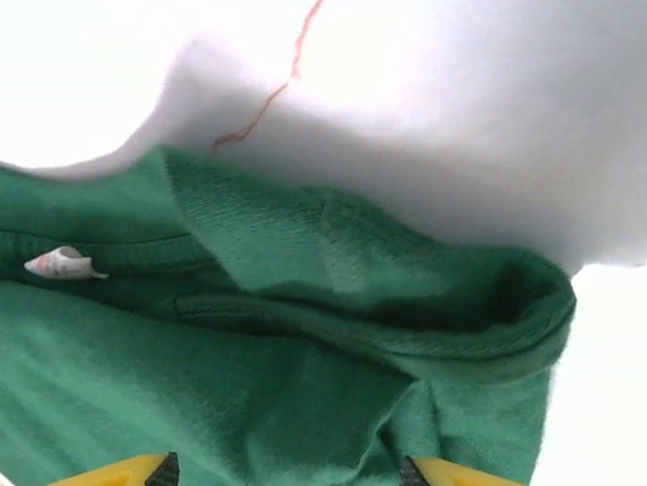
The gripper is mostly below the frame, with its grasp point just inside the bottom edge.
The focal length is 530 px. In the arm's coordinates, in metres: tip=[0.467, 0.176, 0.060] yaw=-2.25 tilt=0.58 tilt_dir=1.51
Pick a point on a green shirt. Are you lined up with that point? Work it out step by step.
Green shirt: at (259, 401)
Where the gripper would land: (348, 378)
Offset right in the picture ≈ -0.017 m
Offset up in the picture ≈ -0.008 m
Picture right, in the arm's axes = (cos(yaw), sin(yaw)) = (cos(-2.25), sin(-2.25)) = (-0.628, -0.778)
Picture up, in the arm's axes = (-sin(yaw), cos(yaw)) = (0.778, -0.628)
Move = offset right × picture right + offset up × picture up = -0.017 × (-0.628, -0.778) + (-0.008) × (0.778, -0.628) = (0.004, 0.018) m
Goal = tip + move = (0.467, 0.176) + (0.004, 0.018) = (0.471, 0.194) m
Length of the move = √(0.004² + 0.018²) = 0.018 m
Lined up (within 0.02 m)? 0.018 < 0.02, so yes
